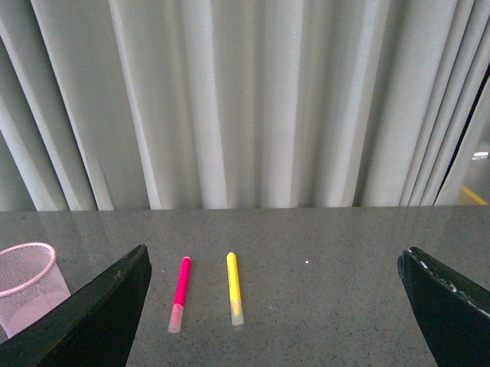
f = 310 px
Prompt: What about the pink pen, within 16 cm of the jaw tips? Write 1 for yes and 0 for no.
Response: 0

